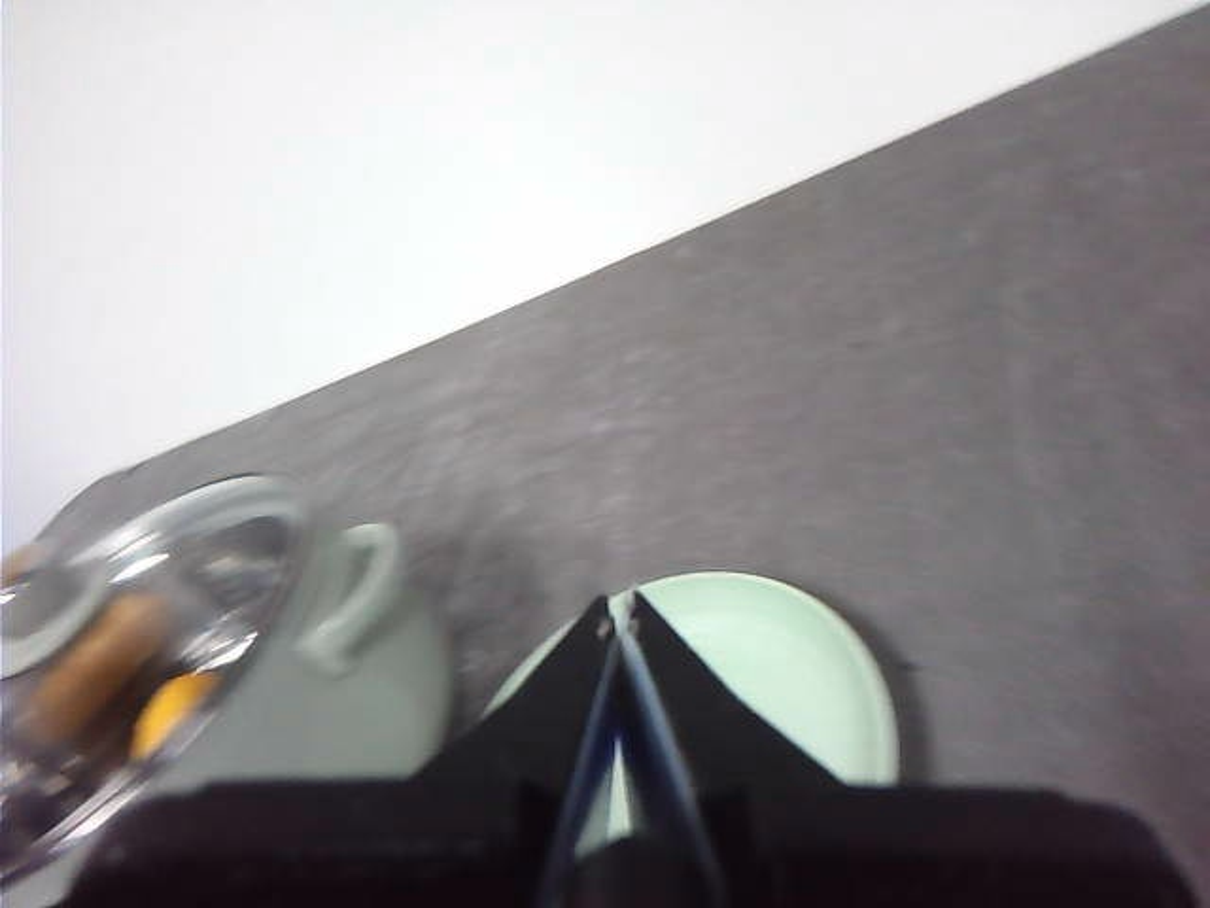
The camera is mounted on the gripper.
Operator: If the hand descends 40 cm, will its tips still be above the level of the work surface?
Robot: no
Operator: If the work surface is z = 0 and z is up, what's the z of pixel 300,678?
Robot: 11.2 cm
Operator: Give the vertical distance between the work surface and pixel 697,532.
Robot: 0.0 cm
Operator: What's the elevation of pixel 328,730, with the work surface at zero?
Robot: 8.7 cm
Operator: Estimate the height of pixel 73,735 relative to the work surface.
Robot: 9.7 cm
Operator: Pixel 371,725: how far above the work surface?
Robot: 6.9 cm
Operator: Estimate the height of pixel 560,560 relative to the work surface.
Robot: 0.0 cm
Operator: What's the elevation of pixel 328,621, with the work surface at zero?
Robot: 11.6 cm
